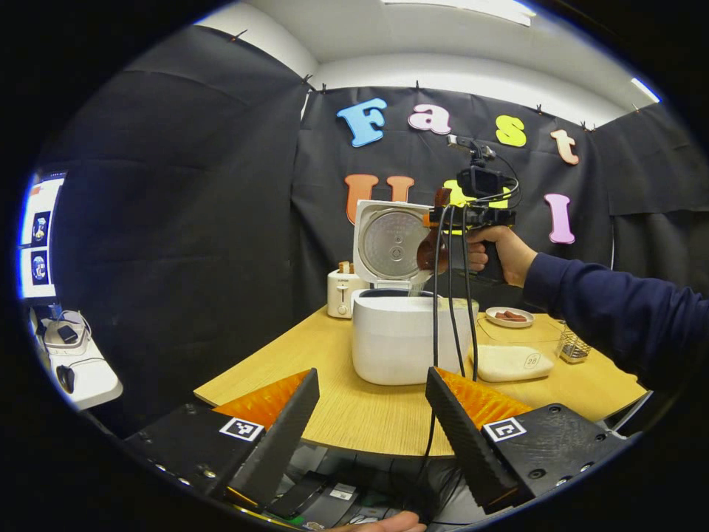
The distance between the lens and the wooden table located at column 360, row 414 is 28.3 centimeters.
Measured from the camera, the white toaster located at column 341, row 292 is 74.2 centimeters away.
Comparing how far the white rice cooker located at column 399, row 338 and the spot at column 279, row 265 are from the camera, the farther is the spot at column 279, row 265.
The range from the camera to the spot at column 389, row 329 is 34.9 centimeters.
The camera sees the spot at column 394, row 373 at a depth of 35.9 centimeters.
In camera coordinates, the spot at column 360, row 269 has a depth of 60.4 centimeters.
